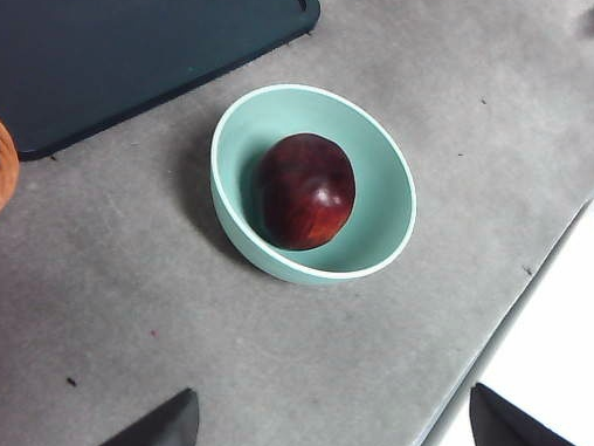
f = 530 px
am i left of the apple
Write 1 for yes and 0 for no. 0
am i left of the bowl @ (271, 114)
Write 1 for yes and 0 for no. 0
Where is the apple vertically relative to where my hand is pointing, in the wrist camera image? 1.6cm up
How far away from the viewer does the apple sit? 28.0cm
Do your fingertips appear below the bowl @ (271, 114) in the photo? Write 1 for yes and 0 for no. 1
